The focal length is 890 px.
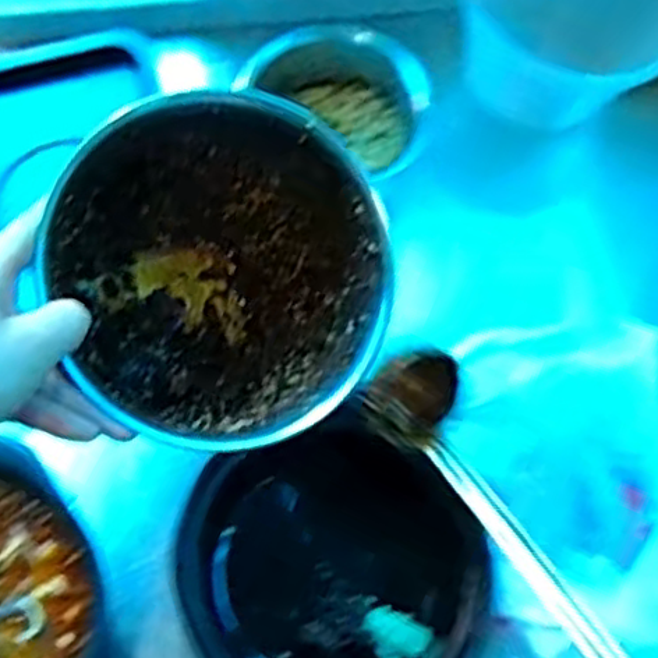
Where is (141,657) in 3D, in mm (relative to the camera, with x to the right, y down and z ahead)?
(-119, 207, 551)

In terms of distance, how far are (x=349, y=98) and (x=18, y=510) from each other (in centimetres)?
38.7

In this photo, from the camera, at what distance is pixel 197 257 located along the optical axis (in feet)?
1.59

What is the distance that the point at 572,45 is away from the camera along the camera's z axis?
0.75 metres

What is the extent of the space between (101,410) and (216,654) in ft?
0.66

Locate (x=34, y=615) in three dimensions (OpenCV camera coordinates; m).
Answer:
(-0.166, 0.162, 0.487)

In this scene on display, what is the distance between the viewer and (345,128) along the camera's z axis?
2.210 ft

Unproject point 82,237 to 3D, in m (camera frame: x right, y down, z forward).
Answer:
(-0.127, -0.047, 0.445)

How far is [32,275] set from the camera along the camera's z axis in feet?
1.19

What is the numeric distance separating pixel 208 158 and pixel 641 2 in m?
0.44

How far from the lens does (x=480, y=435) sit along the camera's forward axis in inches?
21.26

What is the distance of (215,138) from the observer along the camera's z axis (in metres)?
0.45

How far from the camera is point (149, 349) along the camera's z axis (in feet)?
1.52

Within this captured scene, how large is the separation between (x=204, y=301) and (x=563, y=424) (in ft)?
0.70

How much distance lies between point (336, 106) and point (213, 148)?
0.816 feet

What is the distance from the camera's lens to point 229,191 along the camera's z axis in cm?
46.6

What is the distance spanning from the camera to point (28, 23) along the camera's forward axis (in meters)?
0.73

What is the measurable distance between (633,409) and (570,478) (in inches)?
3.41
